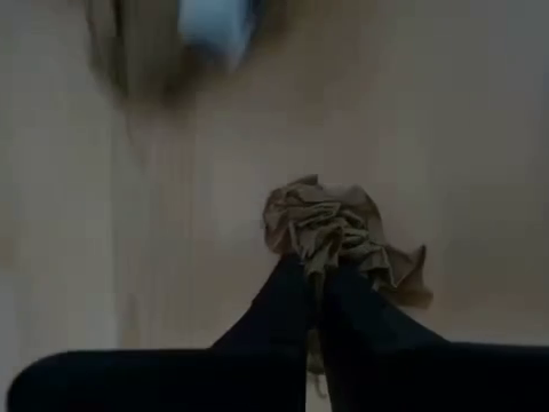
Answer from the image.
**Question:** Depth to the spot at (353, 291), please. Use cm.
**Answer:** 7.6 cm or so.

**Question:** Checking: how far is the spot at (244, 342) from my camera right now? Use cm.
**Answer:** Maybe 5.7 cm.

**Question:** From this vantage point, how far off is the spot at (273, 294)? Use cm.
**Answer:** It's roughly 7.5 cm from the lens.

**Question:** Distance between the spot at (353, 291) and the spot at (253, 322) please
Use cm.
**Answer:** It comes to 2.4 cm.

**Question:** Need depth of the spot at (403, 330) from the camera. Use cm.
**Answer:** The camera is 6.1 cm from the spot at (403, 330).

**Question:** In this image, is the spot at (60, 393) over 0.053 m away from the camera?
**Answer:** no

